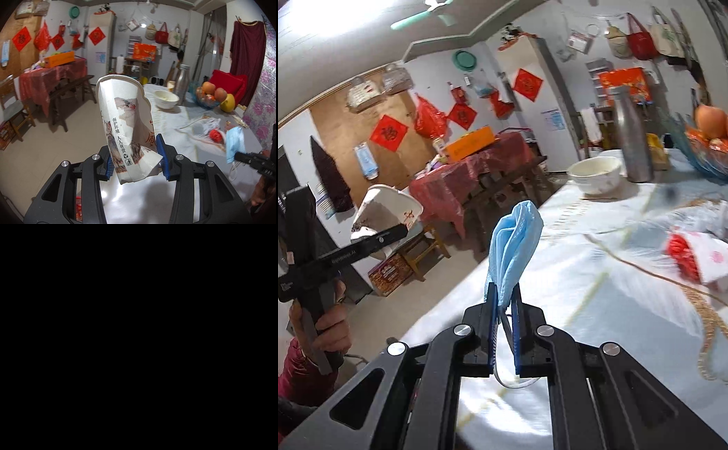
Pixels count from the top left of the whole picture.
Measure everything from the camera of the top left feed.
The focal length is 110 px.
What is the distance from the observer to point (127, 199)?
0.151 m

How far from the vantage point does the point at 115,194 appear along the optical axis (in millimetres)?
158

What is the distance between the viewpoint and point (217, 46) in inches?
41.30

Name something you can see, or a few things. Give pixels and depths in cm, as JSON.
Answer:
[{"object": "table", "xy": [172, 120], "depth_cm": 39.4}]

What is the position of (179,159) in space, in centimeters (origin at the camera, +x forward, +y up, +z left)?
(7.6, -4.0, -3.4)

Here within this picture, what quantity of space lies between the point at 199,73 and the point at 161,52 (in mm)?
954

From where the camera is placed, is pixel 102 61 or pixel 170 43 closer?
pixel 170 43

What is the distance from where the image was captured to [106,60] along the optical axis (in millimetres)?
2002

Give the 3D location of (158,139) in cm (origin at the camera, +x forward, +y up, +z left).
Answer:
(11.0, -3.1, -2.2)

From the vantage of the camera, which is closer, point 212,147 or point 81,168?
point 81,168

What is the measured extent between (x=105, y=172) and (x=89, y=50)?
98.62 inches

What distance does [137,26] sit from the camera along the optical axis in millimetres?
1785

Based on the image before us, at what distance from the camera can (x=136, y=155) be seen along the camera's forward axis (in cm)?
6.9

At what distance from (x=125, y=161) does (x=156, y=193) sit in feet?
0.581

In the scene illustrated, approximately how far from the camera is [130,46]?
191.5cm

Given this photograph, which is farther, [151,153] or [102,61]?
[102,61]

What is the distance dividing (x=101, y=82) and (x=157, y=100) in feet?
1.145

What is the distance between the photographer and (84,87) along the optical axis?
162.8 cm
